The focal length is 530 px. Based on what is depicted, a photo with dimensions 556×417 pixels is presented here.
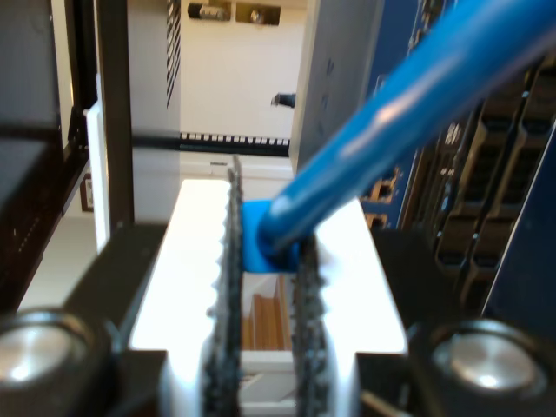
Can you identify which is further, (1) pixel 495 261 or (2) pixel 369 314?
(1) pixel 495 261

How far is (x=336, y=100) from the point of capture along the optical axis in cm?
43.8

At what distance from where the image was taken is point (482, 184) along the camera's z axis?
1.194ft

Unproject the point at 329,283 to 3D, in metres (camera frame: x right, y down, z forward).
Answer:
(0.007, 0.012, 0.080)

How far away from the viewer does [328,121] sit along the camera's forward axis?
0.460 metres

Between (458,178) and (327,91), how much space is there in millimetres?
159

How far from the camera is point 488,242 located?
385mm

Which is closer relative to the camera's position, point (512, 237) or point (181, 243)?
point (181, 243)

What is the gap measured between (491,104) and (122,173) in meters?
0.239

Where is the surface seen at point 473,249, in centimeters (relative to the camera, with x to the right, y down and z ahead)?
(13.8, 3.1, 38.8)

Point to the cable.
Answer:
(391, 104)

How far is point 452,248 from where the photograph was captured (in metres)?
0.387

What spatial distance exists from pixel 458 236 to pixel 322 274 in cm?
32.4

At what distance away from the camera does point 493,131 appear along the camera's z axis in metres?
0.345

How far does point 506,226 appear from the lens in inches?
14.91

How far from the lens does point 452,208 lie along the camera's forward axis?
37.3cm

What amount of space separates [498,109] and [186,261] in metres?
0.303
